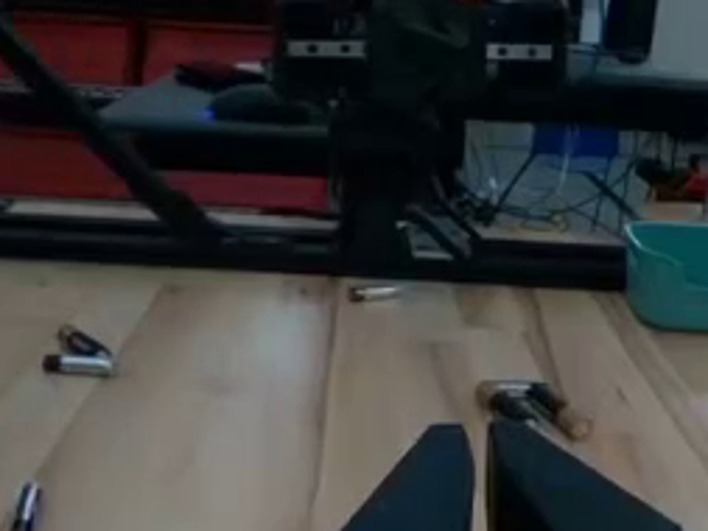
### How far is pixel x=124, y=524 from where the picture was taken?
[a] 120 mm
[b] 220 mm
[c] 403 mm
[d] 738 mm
[c] 403 mm

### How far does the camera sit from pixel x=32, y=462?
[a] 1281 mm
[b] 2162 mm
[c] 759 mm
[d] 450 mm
[d] 450 mm

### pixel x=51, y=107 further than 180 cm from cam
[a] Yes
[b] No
[b] No

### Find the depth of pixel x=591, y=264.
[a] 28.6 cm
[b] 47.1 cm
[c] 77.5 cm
[c] 77.5 cm

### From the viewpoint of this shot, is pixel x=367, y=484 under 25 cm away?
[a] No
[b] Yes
[a] No

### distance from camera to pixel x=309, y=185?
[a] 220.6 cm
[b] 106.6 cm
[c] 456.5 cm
[b] 106.6 cm

